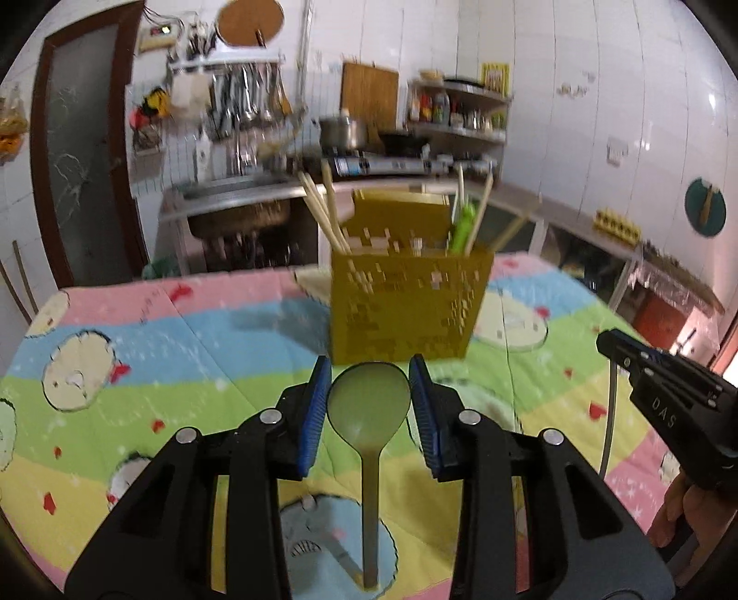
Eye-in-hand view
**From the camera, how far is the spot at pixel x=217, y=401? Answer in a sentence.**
From the lens, the spot at pixel x=217, y=401 is about 9.0 in away.

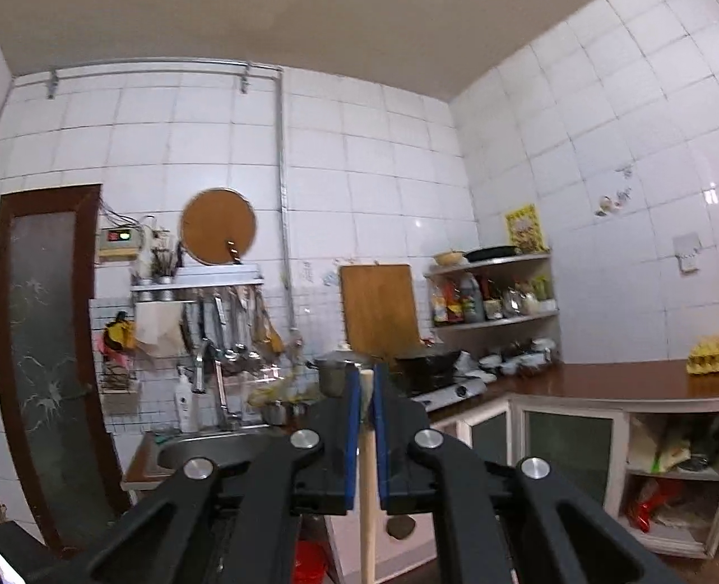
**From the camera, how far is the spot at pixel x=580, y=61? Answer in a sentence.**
From the lens, the spot at pixel x=580, y=61 is about 52.5 in away.

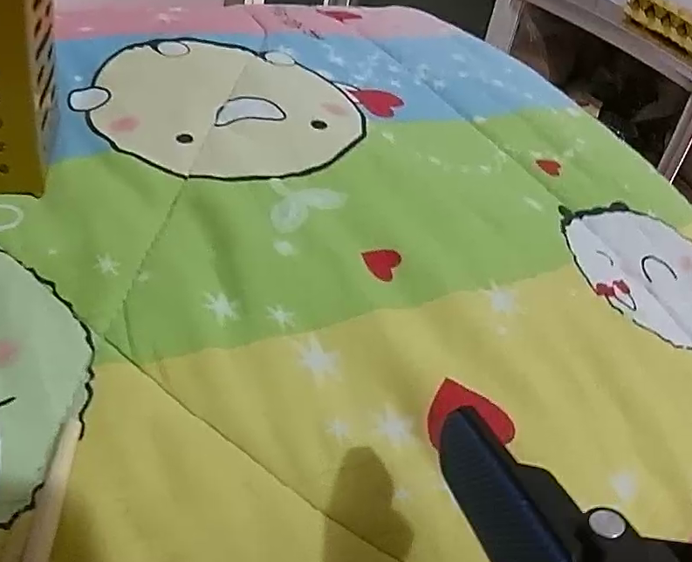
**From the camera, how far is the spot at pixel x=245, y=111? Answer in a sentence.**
From the lens, the spot at pixel x=245, y=111 is about 9.9 in away.

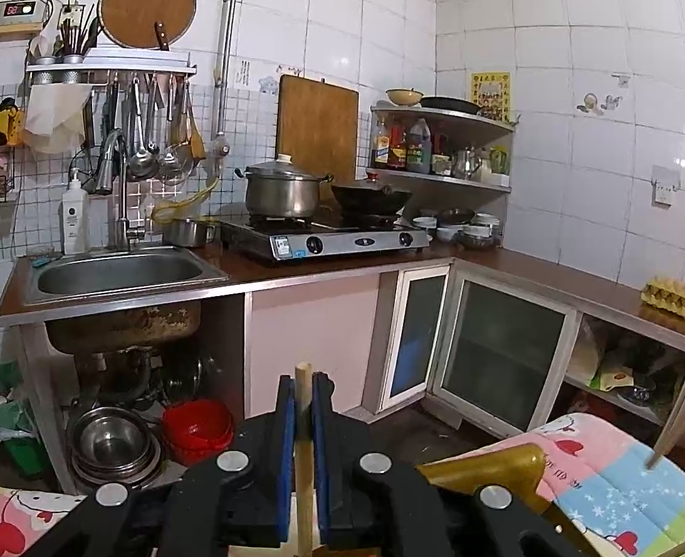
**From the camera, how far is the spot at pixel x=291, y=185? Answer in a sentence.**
From the lens, the spot at pixel x=291, y=185 is about 45.8 in away.

